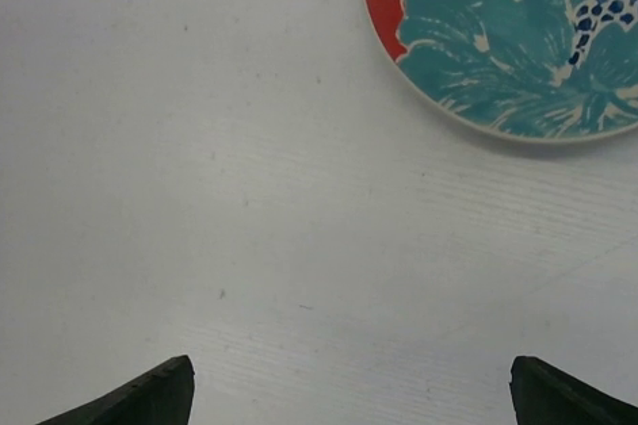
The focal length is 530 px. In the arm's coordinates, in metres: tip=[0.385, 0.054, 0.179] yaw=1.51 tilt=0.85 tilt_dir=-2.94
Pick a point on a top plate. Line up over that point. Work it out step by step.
Top plate: at (537, 50)
Where the gripper would land: (438, 317)
Gap right in the image: about 0.056 m
Gap up in the image: about 0.146 m
Image right, in the arm's axes = (cos(yaw), sin(yaw)) = (cos(1.51), sin(1.51)) = (0.061, 0.998)
Image up, in the arm's axes = (-sin(yaw), cos(yaw)) = (-0.998, 0.061)
Move = gap right * image right + gap up * image up = 0.056 * (0.061, 0.998) + 0.146 * (-0.998, 0.061) = (-0.142, 0.065) m
Goal = tip + move = (0.385, 0.054) + (-0.142, 0.065) = (0.243, 0.119) m
Length of the move = sqrt((-0.142)^2 + 0.065^2) = 0.156 m
Lined up before the move (within 0.02 m)? 0.156 >= 0.02, so no
